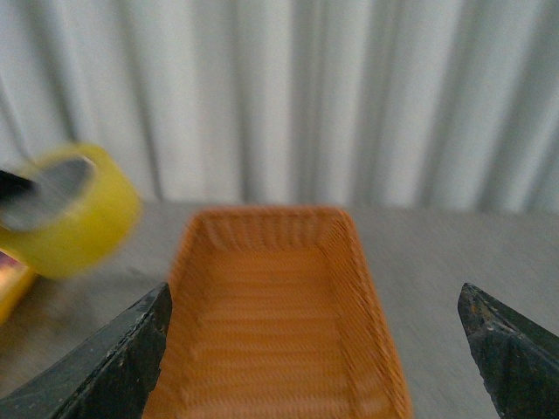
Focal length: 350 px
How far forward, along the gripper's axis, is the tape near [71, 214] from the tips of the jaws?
I'd say 0.144 meters.
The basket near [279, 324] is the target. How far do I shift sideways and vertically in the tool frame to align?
It's 0.009 meters to the left and 0.236 meters down in the gripper's frame.
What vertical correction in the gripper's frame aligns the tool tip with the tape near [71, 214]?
The up/down offset of the tape near [71, 214] from the tool axis, in the tool frame, is 0.058 meters down.
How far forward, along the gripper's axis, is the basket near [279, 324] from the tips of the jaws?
I'd say 0.203 meters.
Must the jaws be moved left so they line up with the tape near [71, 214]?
yep
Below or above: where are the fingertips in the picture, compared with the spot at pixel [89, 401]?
In the picture, the fingertips are above the spot at pixel [89, 401].
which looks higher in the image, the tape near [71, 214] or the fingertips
The tape near [71, 214] is higher in the image.
